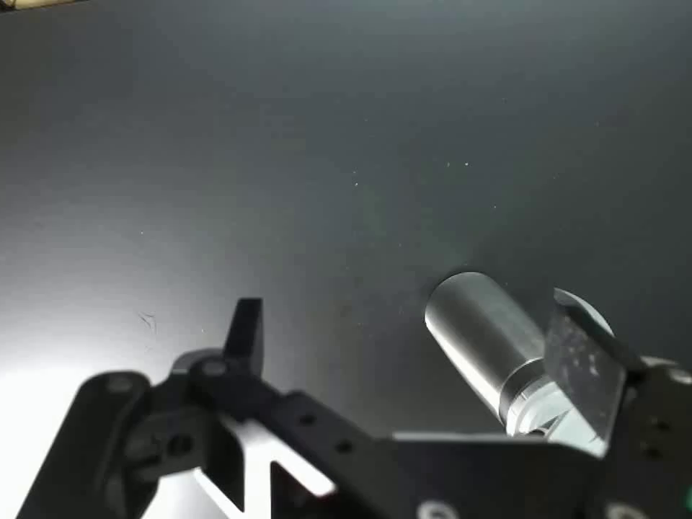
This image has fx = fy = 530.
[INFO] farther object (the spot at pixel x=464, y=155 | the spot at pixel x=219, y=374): spot at pixel x=464, y=155
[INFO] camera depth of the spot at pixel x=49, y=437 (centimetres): 62.2
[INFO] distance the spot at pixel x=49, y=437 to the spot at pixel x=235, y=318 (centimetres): 61.8
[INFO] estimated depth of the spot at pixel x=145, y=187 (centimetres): 54.8
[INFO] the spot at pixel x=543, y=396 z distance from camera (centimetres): 40.4
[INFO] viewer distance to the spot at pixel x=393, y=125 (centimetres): 56.5
